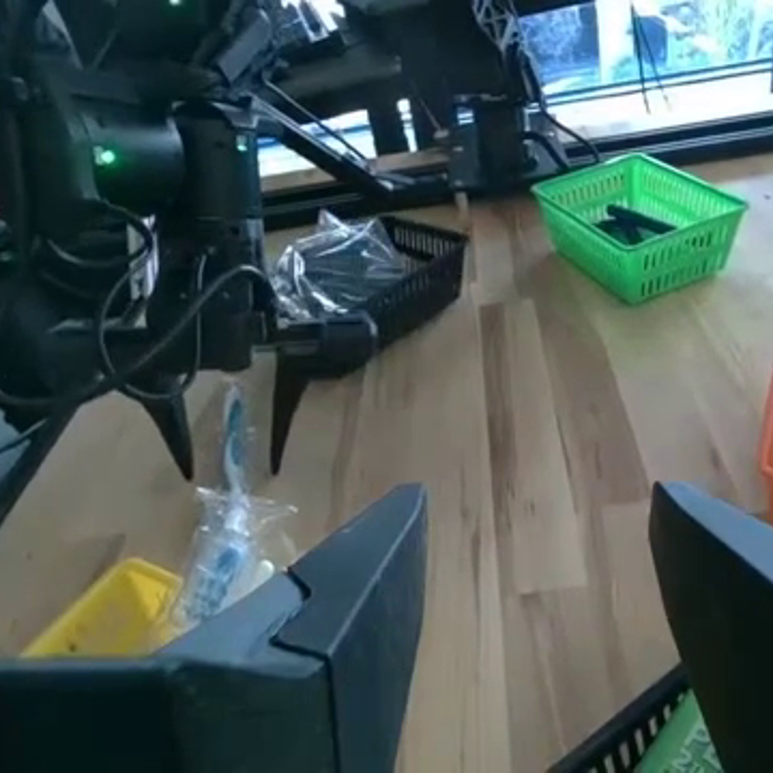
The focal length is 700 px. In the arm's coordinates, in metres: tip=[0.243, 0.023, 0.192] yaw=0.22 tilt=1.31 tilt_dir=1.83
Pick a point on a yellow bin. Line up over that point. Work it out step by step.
Yellow bin: pixel (106, 625)
Spot straight below the gripper: below the picture
Error right in the picture ≈ -0.210 m
Error up in the picture ≈ 0.110 m
Picture right, in the arm's axes = (cos(yaw), sin(yaw)) = (cos(0.22), sin(0.22)) = (0.976, 0.218)
Picture up, in the arm's axes = (-sin(yaw), cos(yaw)) = (-0.218, 0.976)
Move = error right · picture right + error up · picture up = -0.210 · (0.976, 0.218) + 0.110 · (-0.218, 0.976) = (-0.229, 0.062) m
Target = tip + move = (0.243, 0.023) + (-0.229, 0.062) = (0.014, 0.085) m
Distance to move = √((-0.229)² + 0.062²) = 0.237 m
Lined up already (within 0.02 m)? 0.237 ≥ 0.02, so no
